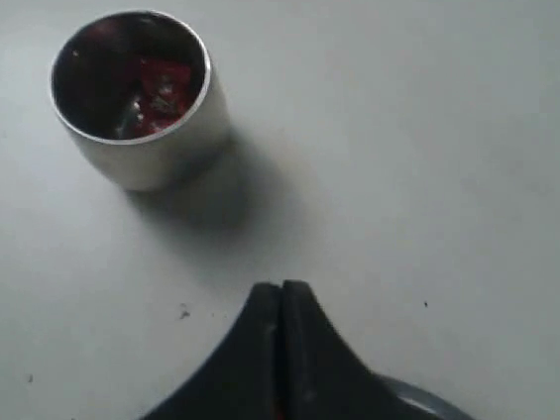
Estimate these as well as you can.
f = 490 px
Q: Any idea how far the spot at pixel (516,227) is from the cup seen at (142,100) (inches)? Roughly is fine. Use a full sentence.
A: In the real scene, the spot at pixel (516,227) and the cup seen at (142,100) are separated by 8 in, point to point.
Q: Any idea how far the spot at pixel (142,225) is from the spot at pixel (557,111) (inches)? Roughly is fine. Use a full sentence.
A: In the real scene, the spot at pixel (142,225) and the spot at pixel (557,111) are separated by 10 in, point to point.
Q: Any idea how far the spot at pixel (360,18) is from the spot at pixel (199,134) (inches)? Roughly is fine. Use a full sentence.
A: In the real scene, the spot at pixel (360,18) and the spot at pixel (199,134) are separated by 6 in, point to point.
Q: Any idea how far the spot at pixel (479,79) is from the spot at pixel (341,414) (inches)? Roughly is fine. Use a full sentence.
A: In the real scene, the spot at pixel (479,79) and the spot at pixel (341,414) are separated by 11 in, point to point.
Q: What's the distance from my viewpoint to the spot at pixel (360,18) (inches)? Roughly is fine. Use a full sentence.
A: Along the camera's viewing axis, the spot at pixel (360,18) is 12 in out.
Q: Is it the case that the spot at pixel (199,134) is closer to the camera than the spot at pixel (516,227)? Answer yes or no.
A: Yes.
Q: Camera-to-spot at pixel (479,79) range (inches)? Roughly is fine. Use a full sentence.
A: Seen from the camera, the spot at pixel (479,79) lies at a depth of 11 in.
